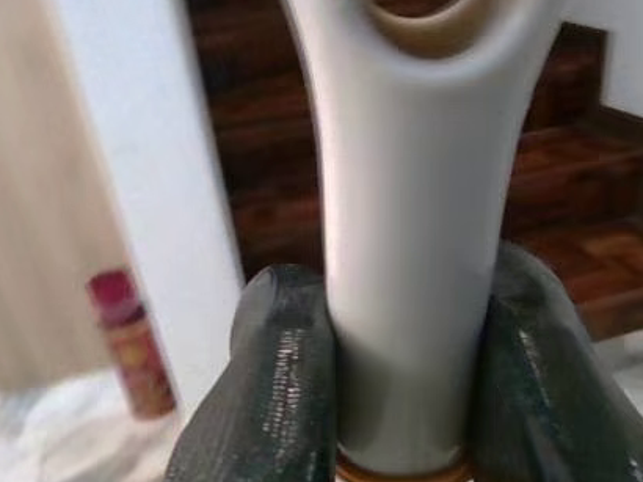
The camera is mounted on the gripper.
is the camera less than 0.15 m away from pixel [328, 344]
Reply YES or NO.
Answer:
YES.
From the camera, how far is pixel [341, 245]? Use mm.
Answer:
Roughly 74 mm.
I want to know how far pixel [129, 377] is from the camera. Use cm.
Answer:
Around 124.8 cm.
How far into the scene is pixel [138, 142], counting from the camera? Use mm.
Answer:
Pixel [138, 142] sits about 859 mm away.
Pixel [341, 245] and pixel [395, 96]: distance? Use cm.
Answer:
2.0 cm or so.
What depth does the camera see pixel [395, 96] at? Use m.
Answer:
Roughly 0.061 m from the viewpoint.
